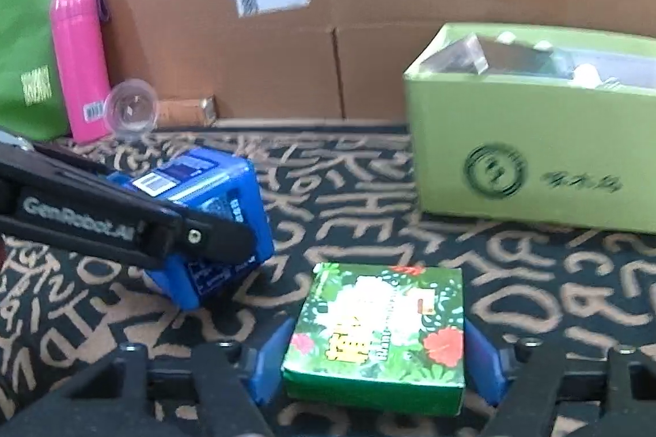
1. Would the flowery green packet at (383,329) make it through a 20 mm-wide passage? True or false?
false
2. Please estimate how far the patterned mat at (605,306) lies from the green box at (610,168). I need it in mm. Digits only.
70
